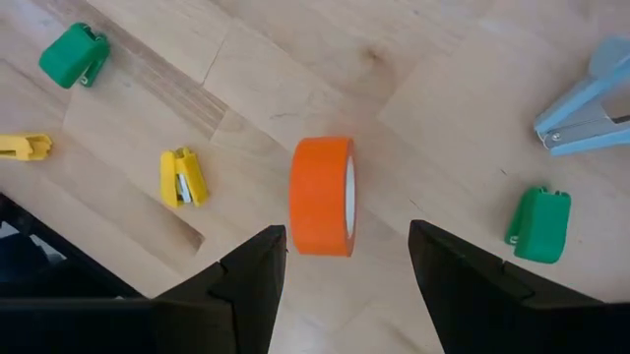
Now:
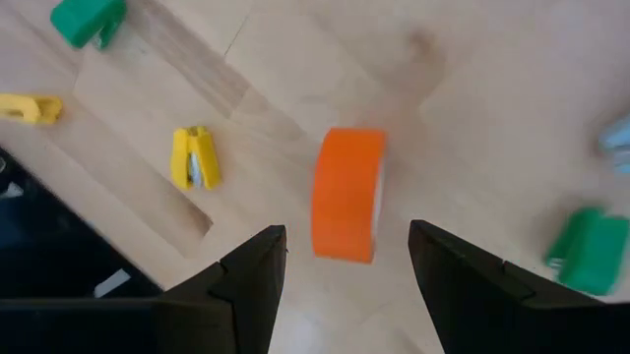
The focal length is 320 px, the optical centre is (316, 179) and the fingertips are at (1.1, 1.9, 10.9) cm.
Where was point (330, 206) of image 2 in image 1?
[306, 205]
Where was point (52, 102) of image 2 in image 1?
[42, 139]
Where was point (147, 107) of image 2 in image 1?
[133, 135]
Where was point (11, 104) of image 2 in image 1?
[4, 144]
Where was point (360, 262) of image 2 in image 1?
[342, 257]
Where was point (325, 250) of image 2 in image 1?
[308, 249]
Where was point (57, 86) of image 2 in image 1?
[47, 123]
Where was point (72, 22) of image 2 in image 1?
[60, 65]
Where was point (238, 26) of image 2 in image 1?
[213, 55]
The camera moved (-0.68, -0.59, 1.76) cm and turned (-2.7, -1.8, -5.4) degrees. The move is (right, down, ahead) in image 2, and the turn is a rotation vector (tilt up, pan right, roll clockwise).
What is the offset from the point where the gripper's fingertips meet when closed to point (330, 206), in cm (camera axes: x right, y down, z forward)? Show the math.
Same point in image 1: (306, 205)
Lens distortion: small
Without the rotation = (306, 205) rotated by (2.7, 1.8, 5.4) degrees = (314, 189)
Parallax in y = 189 - 206 = -17 px
Pixels from centre = 189 - 179 = 10 px
Depth = (focal length × move down - pixels from centre × move ahead) / parallax = (320 × (-0.59) - 10 × 1.76) / (-17) = (-188.8 - 17.6) / (-17) = -206.4 / (-17) = 12.1 cm
Right of the camera = (x - centre x) × depth / focal length = (330 - 316) × 12.1 / 320 = 0.5 cm
Down from the camera = (y - centre y) × depth / focal length = (206 - 179) × 12.1 / 320 = 1.0 cm
From the fingertips = (right, down, depth) - fingertips = (0.5, 1.0, 12.1) - (1.1, 1.9, 10.9) = (-0.6, -0.9, 1.2) cm
Between the fingers? maybe
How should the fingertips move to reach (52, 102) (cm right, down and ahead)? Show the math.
Same point in image 1: (42, 139)
Lens distortion: small
Without the rotation = (42, 139) rotated by (2.7, 1.8, 5.4) degrees = (62, 100)
Parallax in x = 62 - 52 = 10 px
Pixels from centre = 62 - 316 = -254 px
Depth = (focal length × move right - pixels from centre × move ahead) / parallax = (320 × (-0.68) - (-254) × 1.76) / 10 = (-217.6 - (-447.04)) / 10 = 229.44 / 10 = 22.9 cm
Right of the camera ≈ -19.1 cm
Down from the camera ≈ -5.6 cm
From the fingertips = (right, down, depth) - fingertips = (-19.1, -5.6, 22.9) - (1.1, 1.9, 10.9) = (-20.2, -7.5, 12.0) cm
Between the fingers? no
